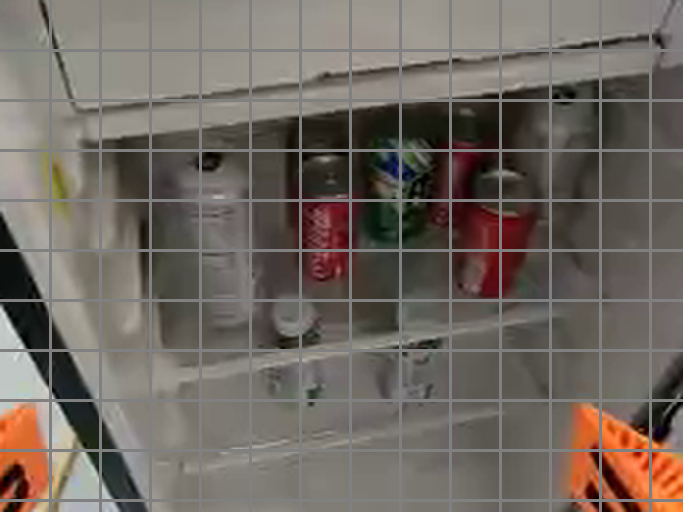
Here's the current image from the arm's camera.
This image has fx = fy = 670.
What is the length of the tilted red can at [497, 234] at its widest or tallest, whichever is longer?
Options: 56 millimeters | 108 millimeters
108 millimeters

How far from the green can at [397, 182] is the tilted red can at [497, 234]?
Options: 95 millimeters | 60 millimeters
95 millimeters

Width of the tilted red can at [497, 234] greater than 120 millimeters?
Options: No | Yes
No

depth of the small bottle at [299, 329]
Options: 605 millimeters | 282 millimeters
605 millimeters

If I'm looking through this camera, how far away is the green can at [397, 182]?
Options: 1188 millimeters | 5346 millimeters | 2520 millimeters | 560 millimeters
560 millimeters

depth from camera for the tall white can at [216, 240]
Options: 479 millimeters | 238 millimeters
479 millimeters

